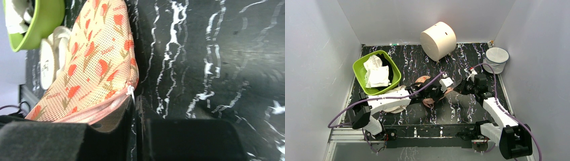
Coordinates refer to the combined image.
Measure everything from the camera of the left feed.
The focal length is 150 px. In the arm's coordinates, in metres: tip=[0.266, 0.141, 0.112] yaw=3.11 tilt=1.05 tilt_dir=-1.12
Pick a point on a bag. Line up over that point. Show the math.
Bag: at (97, 60)
Going straight down, the gripper lands at: (175, 92)
Offset right in the image ~ -0.096 m
Offset up in the image ~ 0.050 m
Image right, in the arm's axes = (cos(yaw), sin(yaw)) = (cos(3.11), sin(3.11)) = (-1.000, 0.032)
Image up, in the arm's axes = (-sin(yaw), cos(yaw)) = (-0.032, -1.000)
Move = offset right * image right + offset up * image up = -0.096 * (-1.000, 0.032) + 0.050 * (-0.032, -1.000) = (0.094, -0.053) m
Goal = tip + move = (0.266, 0.141) + (0.094, -0.053) = (0.360, 0.088) m
Distance to move = sqrt(0.094**2 + (-0.053)**2) = 0.108 m
Already lined up (within 0.02 m)? 0.108 >= 0.02, so no
